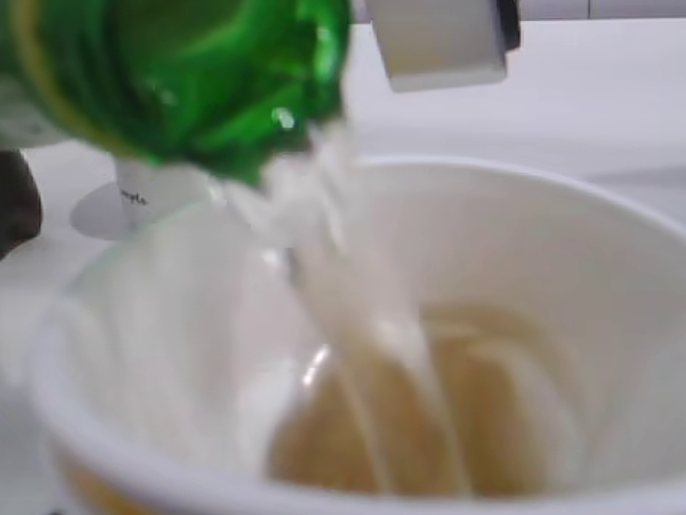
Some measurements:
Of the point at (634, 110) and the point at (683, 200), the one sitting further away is the point at (634, 110).
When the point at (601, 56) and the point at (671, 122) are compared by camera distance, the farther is the point at (601, 56).
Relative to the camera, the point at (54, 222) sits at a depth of 40.5cm.
